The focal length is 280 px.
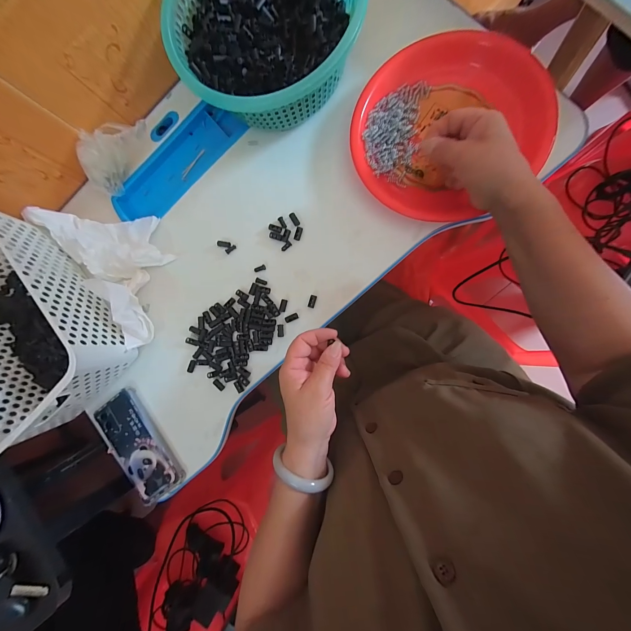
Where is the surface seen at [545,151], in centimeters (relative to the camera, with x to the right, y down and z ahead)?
(27.4, -19.5, 32.8)

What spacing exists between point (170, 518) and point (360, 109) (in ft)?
2.918

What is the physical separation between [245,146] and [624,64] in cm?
96.0

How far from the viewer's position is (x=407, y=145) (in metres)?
0.368

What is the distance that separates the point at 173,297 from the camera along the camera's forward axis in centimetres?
43.0

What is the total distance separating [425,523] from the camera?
0.205 m

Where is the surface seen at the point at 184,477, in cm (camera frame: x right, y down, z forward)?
(-19.7, 24.4, 41.6)

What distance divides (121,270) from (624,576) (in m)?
0.585

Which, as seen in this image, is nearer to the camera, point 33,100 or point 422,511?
point 422,511

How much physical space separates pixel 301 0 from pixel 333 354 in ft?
1.487

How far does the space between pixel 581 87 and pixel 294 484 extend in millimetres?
1236

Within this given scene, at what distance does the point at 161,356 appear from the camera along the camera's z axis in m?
0.434

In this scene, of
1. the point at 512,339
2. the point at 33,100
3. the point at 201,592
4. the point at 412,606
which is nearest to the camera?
the point at 412,606

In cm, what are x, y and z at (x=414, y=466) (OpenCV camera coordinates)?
(8.7, 13.3, 24.3)

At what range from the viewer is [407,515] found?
0.215 metres

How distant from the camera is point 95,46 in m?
0.358

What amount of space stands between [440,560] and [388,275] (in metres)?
0.677

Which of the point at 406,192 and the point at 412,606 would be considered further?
the point at 406,192

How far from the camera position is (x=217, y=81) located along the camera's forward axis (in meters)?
0.355

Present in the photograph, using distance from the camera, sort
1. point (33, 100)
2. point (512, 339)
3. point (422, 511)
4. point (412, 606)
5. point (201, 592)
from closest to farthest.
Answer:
1. point (412, 606)
2. point (422, 511)
3. point (33, 100)
4. point (201, 592)
5. point (512, 339)

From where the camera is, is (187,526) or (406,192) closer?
(406,192)

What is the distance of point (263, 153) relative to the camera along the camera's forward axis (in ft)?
1.344

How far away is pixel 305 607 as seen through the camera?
0.803 ft
